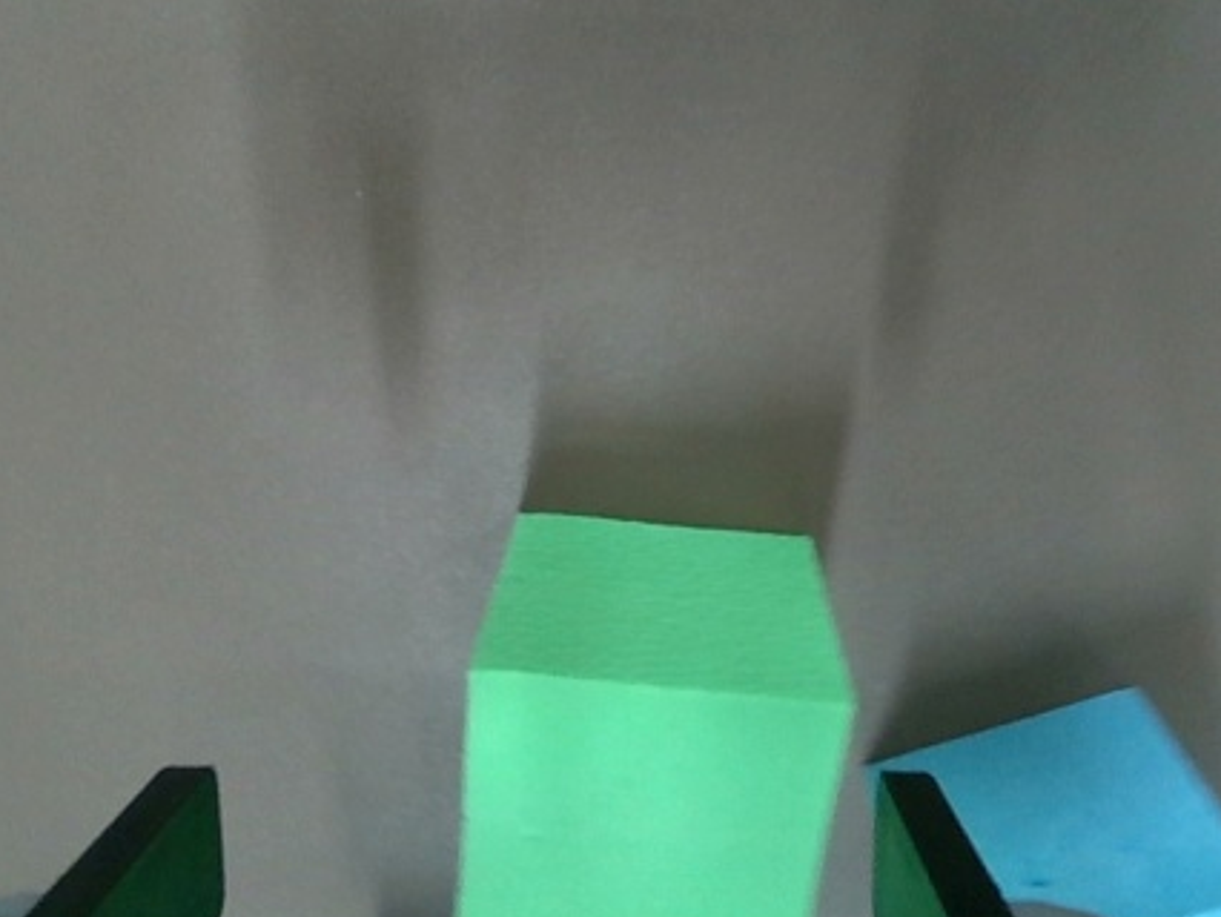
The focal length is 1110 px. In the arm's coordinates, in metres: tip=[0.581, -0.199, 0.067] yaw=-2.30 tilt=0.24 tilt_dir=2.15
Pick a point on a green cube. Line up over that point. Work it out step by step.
Green cube: at (652, 786)
Where the gripper would land: (557, 779)
Offset right in the image ≈ 0.016 m
Offset up in the image ≈ -0.001 m
Image right, in the arm's axes = (cos(yaw), sin(yaw)) = (cos(-2.30), sin(-2.30)) = (-0.666, -0.746)
Image up, in the arm's axes = (-sin(yaw), cos(yaw)) = (0.746, -0.666)
Move = offset right * image right + offset up * image up = 0.016 * (-0.666, -0.746) + (-0.001) * (0.746, -0.666) = (-0.011, -0.011) m
New position = tip + move = (0.581, -0.199) + (-0.011, -0.011) = (0.570, -0.210) m
Length of the move = sqrt((-0.011)^2 + (-0.011)^2) = 0.016 m
Lined up before moving (within 0.02 m)? 0.016 < 0.02, so yes
